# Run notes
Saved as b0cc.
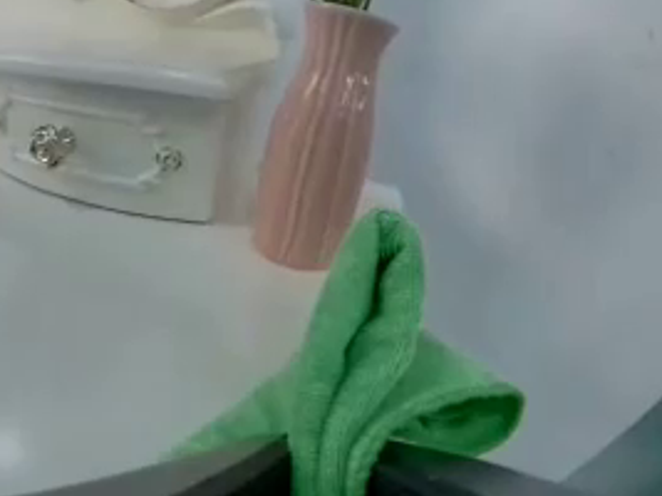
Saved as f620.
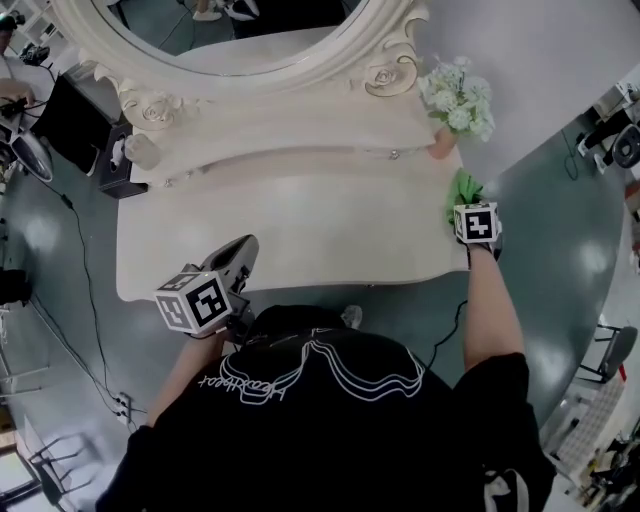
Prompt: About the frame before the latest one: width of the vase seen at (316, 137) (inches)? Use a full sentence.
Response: The vase seen at (316, 137) is approximately 1.9 inches in width.

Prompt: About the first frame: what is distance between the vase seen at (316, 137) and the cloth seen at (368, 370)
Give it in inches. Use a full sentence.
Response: The vase seen at (316, 137) and the cloth seen at (368, 370) are 4.4 inches apart.

